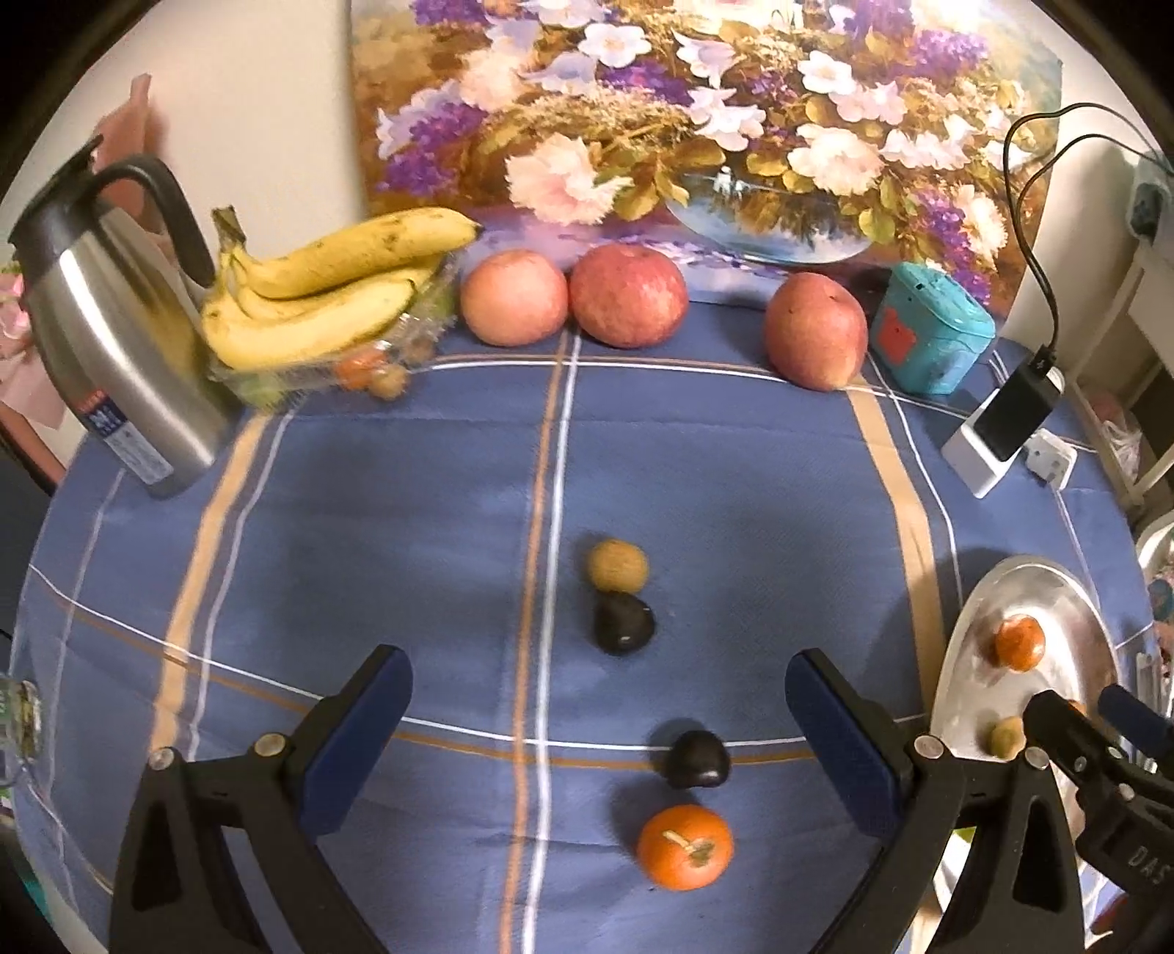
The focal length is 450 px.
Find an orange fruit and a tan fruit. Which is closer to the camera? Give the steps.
Orange fruit: at (684, 846), depth ≈ 12.6 cm
Tan fruit: at (618, 566), depth ≈ 19.3 cm
Depths: 12.6 < 19.3
Closer: orange fruit
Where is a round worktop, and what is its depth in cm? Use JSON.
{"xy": [412, 514], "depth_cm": 22.5}
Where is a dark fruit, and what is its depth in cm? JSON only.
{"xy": [698, 758], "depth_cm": 15.4}
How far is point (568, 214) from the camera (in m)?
0.273
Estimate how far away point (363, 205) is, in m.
0.299
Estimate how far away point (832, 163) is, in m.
0.217
